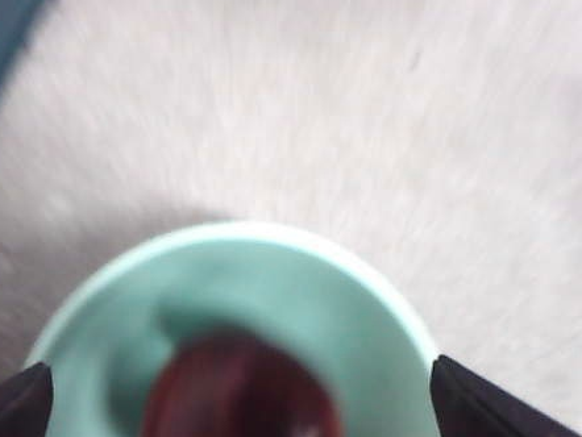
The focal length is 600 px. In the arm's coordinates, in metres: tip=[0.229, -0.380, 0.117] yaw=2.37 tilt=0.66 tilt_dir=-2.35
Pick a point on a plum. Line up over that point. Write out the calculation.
Plum: pixel (242, 436)
Going straight down, the gripper lands at: (247, 386)
Error right in the picture ~ -0.001 m
Error up in the picture ~ -0.012 m
Picture right, in the arm's axes = (cos(yaw), sin(yaw)) = (cos(2.37), sin(2.37)) = (-0.717, 0.697)
Picture up, in the arm's axes = (-sin(yaw), cos(yaw)) = (-0.697, -0.717)
Move = error right * picture right + error up * picture up = -0.001 * (-0.717, 0.697) + (-0.012) * (-0.697, -0.717) = (0.009, 0.008) m
New position = tip + move = (0.229, -0.380) + (0.009, 0.008) = (0.238, -0.372) m
Distance to move = sqrt(0.009**2 + 0.008**2) = 0.012 m
Already lined up (within 0.02 m)? 0.012 < 0.02, so yes
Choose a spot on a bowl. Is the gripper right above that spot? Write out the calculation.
Bowl: pixel (386, 324)
Going straight down, the gripper lands at: (247, 386)
Error right in the picture ~ 0.041 m
Error up in the picture ~ 0.019 m
Picture right, in the arm's axes = (cos(yaw), sin(yaw)) = (cos(2.37), sin(2.37)) = (-0.717, 0.697)
Picture up, in the arm's axes = (-sin(yaw), cos(yaw)) = (-0.697, -0.717)
Move = error right * picture right + error up * picture up = 0.041 * (-0.717, 0.697) + 0.019 * (-0.697, -0.717) = (-0.043, 0.015) m
New position = tip + move = (0.229, -0.380) + (-0.043, 0.015) = (0.186, -0.365) m
Distance to move = sqrt((-0.043)**2 + 0.015**2) = 0.046 m
Lined up (within 0.02 m)? 0.046 >= 0.02, so no
